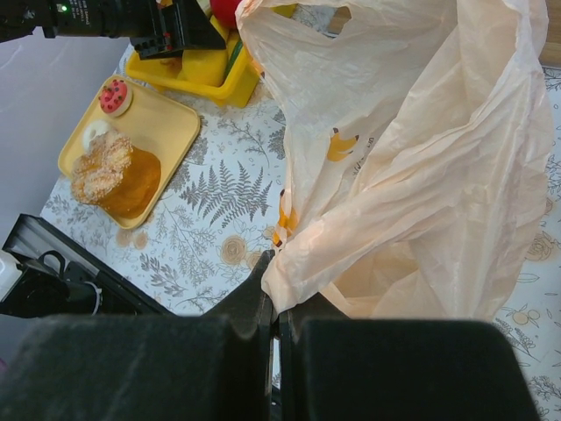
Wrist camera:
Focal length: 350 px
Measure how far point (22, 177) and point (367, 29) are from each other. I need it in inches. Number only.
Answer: 27.7
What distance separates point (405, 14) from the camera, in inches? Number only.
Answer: 10.8
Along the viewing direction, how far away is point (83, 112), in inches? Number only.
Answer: 28.4
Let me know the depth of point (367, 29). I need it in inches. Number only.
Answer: 11.8
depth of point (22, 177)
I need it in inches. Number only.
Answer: 26.6
